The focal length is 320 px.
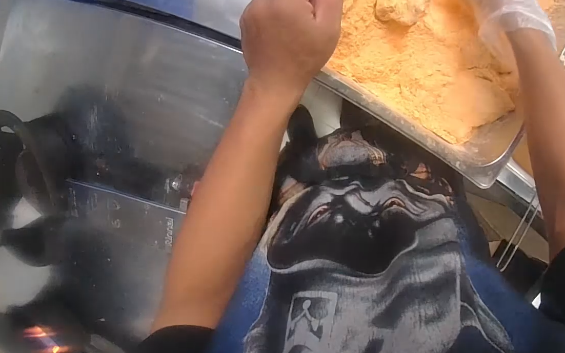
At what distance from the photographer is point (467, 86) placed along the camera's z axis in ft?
1.147

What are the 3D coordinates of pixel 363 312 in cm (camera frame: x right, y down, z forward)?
(3.6, 6.2, 13.1)

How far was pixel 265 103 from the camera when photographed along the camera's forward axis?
0.282 meters

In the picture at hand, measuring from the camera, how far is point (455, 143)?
38.5 centimetres

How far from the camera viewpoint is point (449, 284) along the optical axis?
0.117 meters

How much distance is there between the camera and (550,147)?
9.26 inches

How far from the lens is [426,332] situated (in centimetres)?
9.4

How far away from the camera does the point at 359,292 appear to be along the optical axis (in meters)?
0.146

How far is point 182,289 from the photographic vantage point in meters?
0.275

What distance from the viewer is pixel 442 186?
1.145ft

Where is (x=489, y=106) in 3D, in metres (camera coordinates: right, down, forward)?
(0.267, -0.098, 0.343)

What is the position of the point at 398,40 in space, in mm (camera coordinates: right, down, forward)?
(157, -196, 393)

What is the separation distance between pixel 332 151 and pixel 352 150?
25 mm
